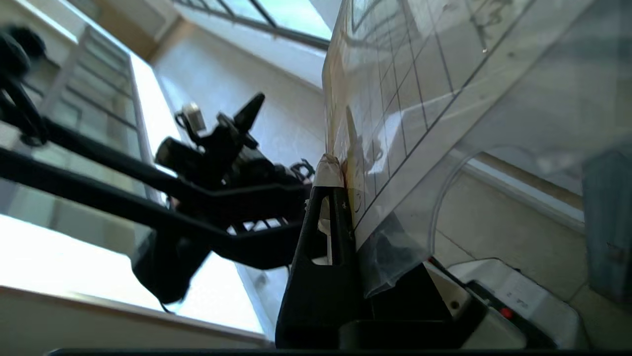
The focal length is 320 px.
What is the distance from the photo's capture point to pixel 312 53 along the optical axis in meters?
1.81

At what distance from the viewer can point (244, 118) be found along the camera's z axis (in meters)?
0.57
